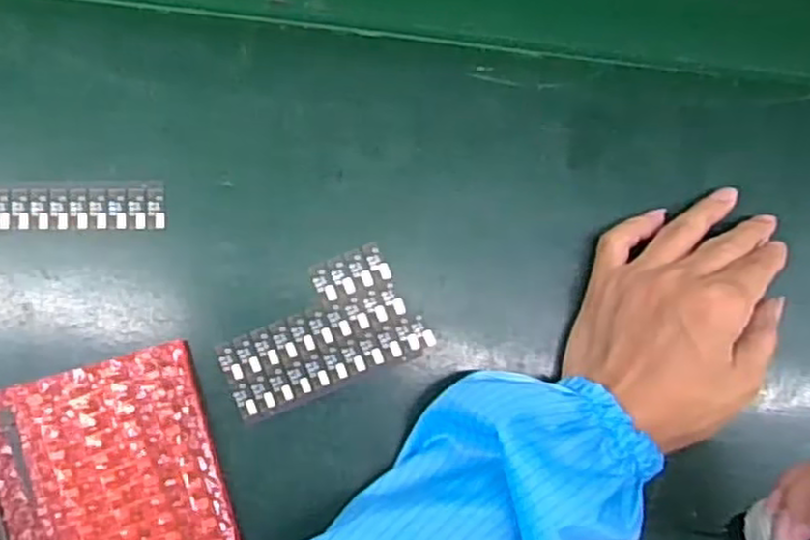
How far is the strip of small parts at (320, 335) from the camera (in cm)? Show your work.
Opposite edges: (222, 371), (404, 298)
True span ≈ 10.2 cm
Span in the image = √((404 − 222)² + (371 − 298)²) = 196 px
Focal length ≈ 740 px
Distance = focal length × true span / span in the image = 740 × 10.2 / 196 = 38.5 cm
